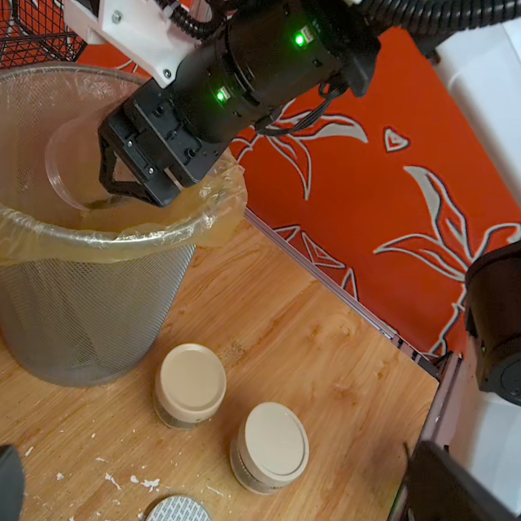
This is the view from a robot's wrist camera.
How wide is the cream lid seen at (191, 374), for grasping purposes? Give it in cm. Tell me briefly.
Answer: The cream lid seen at (191, 374) is roughly 8 centimeters across.
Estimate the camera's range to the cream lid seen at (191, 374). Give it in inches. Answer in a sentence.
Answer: Relative to the camera, the cream lid seen at (191, 374) sits at a depth of 18 inches.
